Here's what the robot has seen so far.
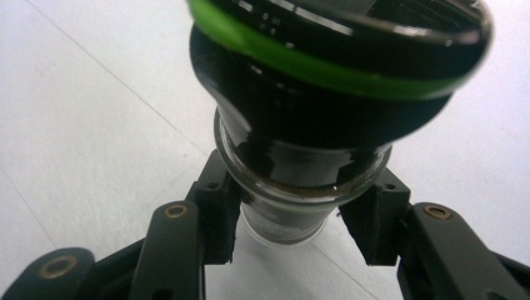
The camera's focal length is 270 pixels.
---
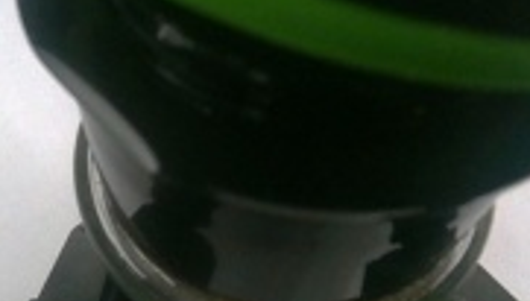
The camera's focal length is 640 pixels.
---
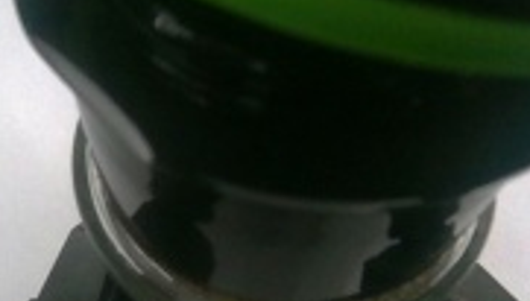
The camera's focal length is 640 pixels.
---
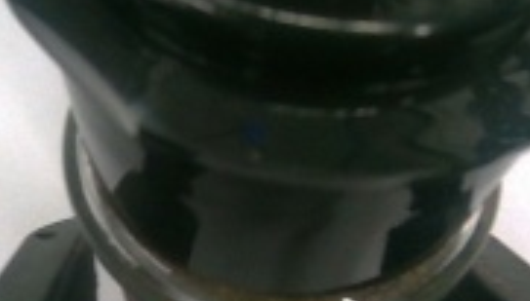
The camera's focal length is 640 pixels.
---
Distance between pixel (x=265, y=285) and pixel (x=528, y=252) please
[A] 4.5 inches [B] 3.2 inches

A

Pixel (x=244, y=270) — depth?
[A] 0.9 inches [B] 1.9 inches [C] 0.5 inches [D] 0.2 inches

B

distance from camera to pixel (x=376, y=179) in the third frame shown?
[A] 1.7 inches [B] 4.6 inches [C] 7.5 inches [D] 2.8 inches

A

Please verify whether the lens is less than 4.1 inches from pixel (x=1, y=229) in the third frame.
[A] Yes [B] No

B

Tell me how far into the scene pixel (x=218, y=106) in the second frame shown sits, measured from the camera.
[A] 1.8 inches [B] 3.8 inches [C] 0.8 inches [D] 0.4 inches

A

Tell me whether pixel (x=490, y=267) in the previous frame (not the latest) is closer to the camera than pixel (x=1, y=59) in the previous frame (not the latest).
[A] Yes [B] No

A

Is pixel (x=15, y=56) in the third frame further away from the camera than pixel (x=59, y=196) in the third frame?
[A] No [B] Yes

B

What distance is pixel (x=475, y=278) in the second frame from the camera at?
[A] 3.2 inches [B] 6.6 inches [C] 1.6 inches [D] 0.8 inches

A

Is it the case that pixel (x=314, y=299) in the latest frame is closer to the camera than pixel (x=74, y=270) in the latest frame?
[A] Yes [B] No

A

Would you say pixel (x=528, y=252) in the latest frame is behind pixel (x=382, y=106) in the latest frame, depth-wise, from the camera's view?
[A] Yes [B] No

A

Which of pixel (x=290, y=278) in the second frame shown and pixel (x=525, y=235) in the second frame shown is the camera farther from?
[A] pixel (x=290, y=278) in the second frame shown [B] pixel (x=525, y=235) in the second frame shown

B

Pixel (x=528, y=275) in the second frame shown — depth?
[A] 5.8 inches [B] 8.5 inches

A

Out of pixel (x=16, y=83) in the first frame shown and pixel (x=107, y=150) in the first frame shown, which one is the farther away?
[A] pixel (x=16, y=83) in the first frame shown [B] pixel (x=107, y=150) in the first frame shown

A

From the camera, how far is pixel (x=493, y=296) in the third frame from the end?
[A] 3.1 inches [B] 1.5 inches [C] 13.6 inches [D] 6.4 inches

A

